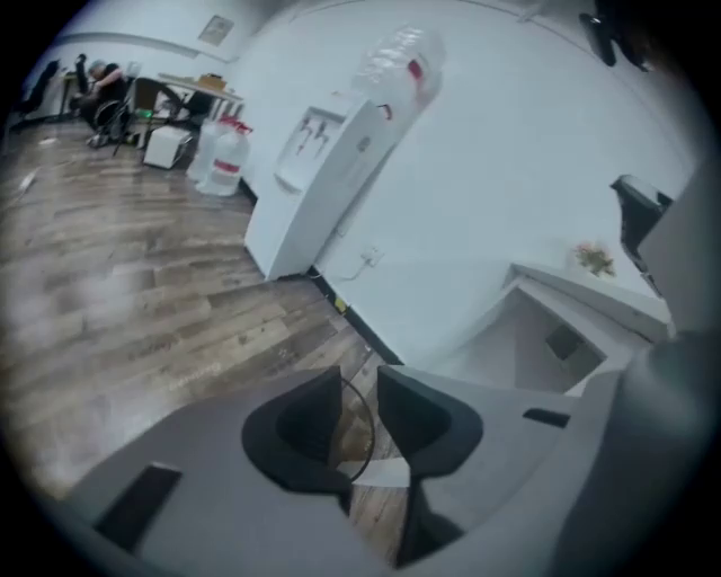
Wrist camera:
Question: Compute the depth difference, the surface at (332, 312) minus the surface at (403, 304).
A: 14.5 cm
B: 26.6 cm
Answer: A

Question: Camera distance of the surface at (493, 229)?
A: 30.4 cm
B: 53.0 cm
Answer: B

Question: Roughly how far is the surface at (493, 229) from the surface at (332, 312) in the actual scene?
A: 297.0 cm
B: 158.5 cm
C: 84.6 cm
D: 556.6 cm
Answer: C

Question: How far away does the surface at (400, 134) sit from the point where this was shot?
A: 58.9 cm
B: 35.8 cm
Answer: A

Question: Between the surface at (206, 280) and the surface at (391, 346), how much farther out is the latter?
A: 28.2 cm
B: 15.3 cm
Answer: A

